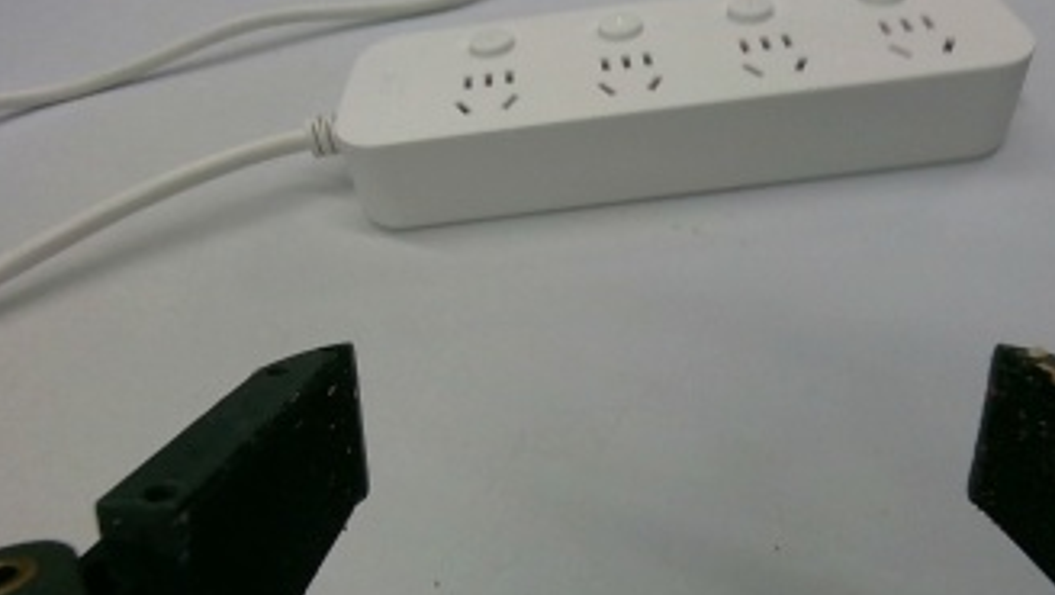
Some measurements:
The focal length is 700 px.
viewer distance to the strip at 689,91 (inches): 7.8
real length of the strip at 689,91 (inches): 7.7
